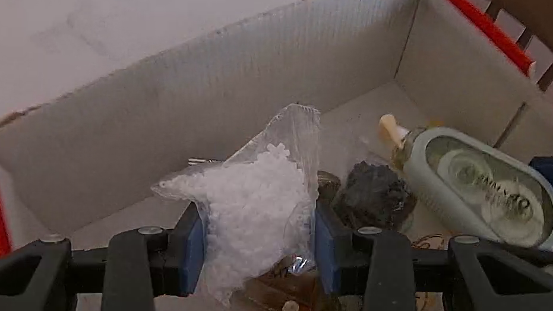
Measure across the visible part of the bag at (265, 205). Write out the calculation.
Real size ~ 4.2 cm
Endpoints: (234, 153), (294, 254)
Apparent size = sqrt((294 - 234)**2 + (254 - 153)**2) = 117 px
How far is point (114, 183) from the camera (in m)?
0.250
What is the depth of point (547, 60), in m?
0.475
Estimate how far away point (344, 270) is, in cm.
9.7
